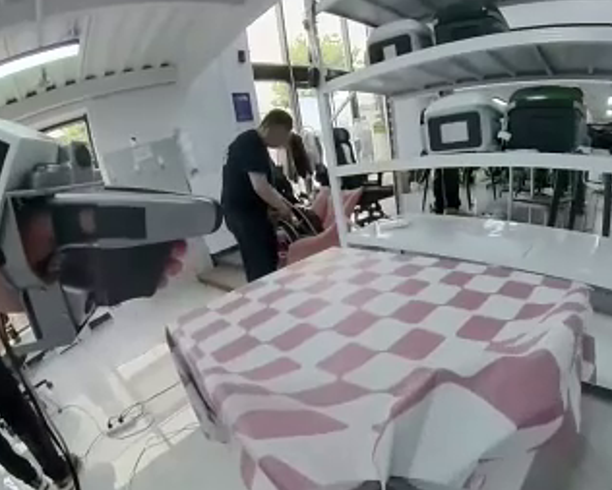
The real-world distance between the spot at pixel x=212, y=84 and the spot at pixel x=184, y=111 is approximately 2.0 ft.
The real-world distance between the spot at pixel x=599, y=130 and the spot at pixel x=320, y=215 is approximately 7.1 ft.
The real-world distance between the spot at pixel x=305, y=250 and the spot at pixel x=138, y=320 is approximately 7.7 ft.
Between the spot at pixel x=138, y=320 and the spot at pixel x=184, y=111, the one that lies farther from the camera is the spot at pixel x=184, y=111.
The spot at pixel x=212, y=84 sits 14.4 ft from the camera.
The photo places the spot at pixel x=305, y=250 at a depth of 7.0 ft.
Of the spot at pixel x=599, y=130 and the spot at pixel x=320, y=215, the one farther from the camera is the spot at pixel x=320, y=215.
